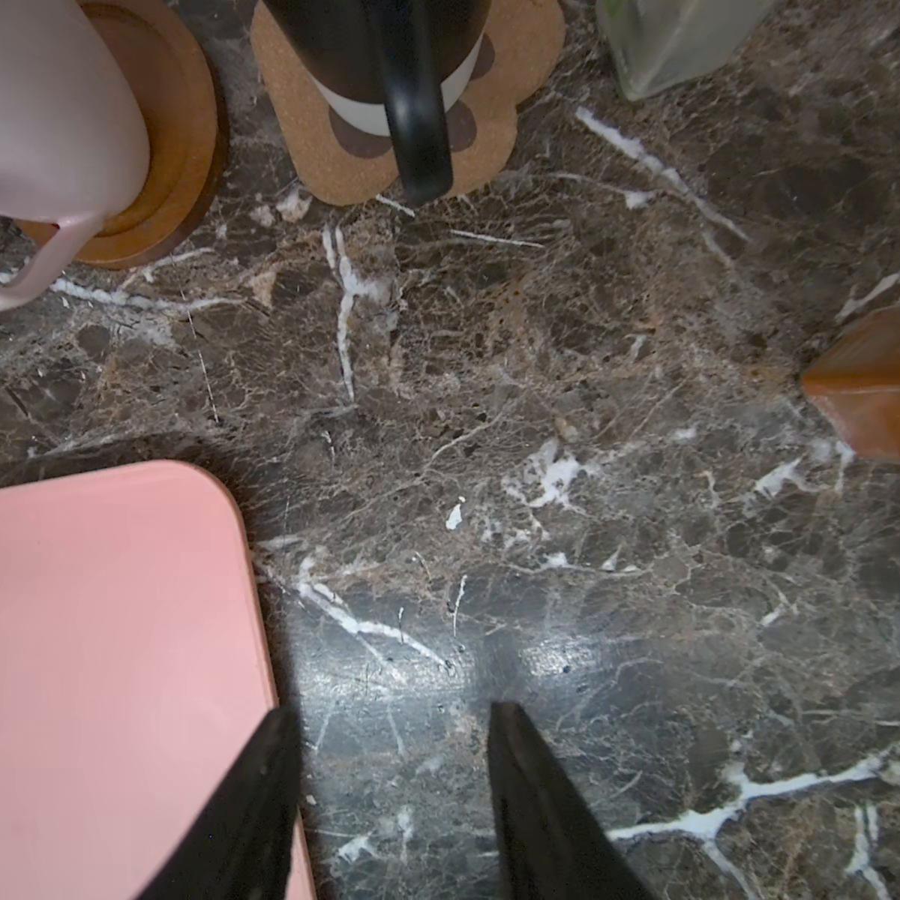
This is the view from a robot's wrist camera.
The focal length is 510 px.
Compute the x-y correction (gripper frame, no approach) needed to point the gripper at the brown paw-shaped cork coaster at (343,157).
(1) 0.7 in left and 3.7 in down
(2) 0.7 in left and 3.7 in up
(2)
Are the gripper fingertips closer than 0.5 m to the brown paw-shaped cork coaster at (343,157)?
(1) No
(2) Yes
(2)
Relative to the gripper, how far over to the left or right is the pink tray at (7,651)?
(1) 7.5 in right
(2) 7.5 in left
(2)
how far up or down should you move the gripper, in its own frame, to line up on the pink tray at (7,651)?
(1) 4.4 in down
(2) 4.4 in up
(1)
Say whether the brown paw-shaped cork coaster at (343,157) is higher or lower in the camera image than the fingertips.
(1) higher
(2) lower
(1)
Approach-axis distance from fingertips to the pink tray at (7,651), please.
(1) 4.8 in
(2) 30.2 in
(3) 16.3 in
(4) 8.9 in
(1)
